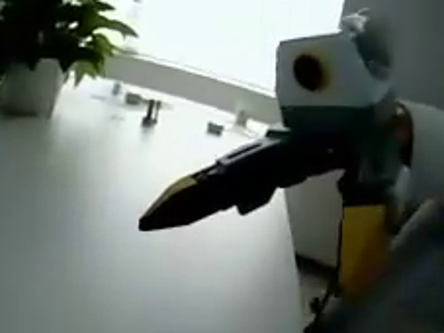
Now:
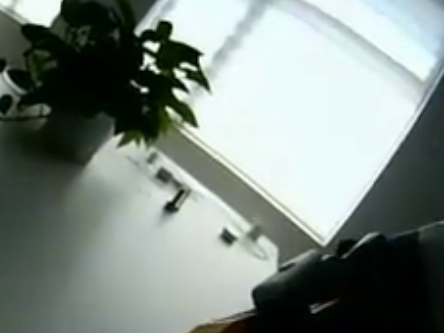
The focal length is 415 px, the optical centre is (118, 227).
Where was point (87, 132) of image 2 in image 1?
[39, 84]
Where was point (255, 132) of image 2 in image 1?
[206, 29]
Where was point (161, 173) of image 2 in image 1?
[129, 98]
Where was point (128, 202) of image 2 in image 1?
[106, 132]
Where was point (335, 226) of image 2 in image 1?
hidden
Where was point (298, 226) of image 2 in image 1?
hidden
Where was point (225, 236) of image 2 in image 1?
[212, 128]
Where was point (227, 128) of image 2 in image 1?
[179, 36]
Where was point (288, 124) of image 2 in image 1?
[234, 9]
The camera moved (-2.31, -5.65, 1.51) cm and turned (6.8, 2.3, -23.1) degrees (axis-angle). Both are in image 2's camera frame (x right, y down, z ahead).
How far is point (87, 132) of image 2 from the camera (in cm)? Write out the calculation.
Same point in image 1: (39, 84)
Lens distortion: too large to triangulate
Estimated depth: about 82.1 cm
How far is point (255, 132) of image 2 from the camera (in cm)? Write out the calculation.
Same point in image 1: (206, 29)
Lens distortion: too large to triangulate
Estimated depth: about 235.3 cm
